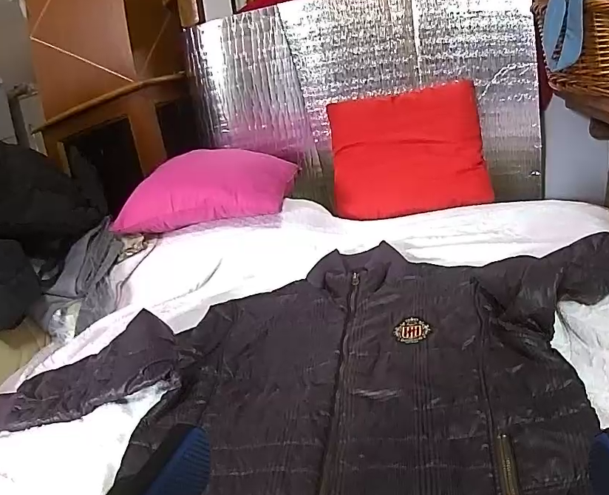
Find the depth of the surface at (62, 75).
Approximately 115.5 cm.
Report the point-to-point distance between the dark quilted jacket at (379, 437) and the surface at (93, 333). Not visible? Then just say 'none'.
Approximately 66.4 cm.
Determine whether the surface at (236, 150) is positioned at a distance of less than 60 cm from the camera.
Nope.
